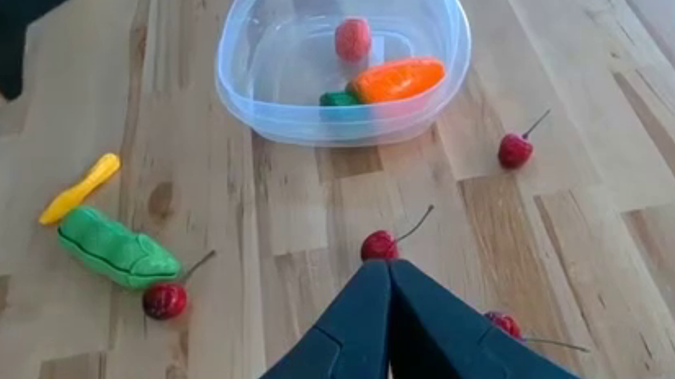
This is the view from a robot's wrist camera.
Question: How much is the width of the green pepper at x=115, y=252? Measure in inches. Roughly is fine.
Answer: 1 inch

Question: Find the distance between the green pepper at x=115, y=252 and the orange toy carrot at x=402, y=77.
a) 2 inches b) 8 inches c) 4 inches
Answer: b

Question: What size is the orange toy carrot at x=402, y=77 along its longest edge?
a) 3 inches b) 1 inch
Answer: a

